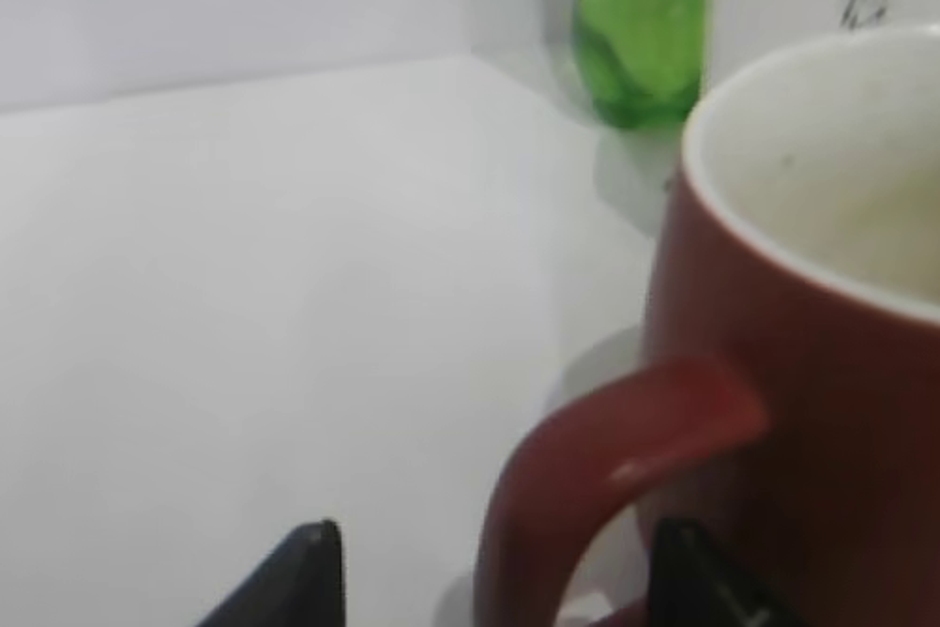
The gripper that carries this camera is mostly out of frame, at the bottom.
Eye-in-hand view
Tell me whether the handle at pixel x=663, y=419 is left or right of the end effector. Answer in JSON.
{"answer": "right"}
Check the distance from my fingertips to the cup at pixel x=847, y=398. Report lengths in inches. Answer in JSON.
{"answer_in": 2.1}
